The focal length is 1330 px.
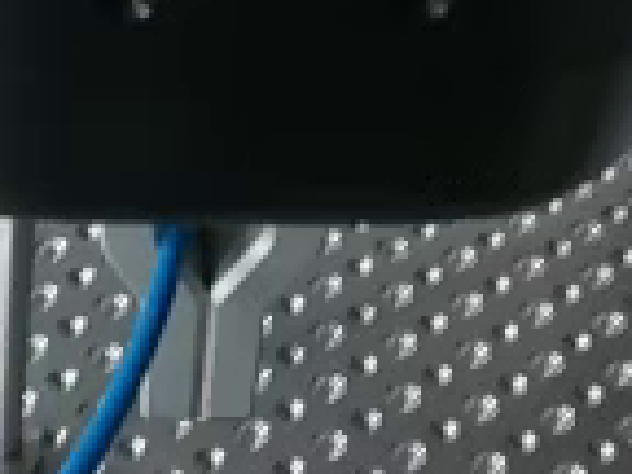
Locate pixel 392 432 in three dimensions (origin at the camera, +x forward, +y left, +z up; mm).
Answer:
(348, -20, -50)

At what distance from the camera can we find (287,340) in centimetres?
36.8

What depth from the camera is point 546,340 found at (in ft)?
1.270

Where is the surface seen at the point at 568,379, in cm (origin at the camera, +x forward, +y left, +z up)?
(37.7, -6.8, -3.9)

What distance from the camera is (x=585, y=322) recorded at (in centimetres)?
39.6

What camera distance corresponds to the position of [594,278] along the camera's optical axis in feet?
1.360

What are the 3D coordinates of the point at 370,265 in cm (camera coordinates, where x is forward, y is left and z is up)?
(39.9, -1.6, -0.8)

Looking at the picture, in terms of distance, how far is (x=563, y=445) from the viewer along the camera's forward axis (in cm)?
35.7

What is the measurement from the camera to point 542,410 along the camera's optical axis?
1.201 ft

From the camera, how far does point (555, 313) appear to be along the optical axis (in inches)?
15.63

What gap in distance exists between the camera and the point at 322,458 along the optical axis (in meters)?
0.337

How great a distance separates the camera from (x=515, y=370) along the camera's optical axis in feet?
1.231
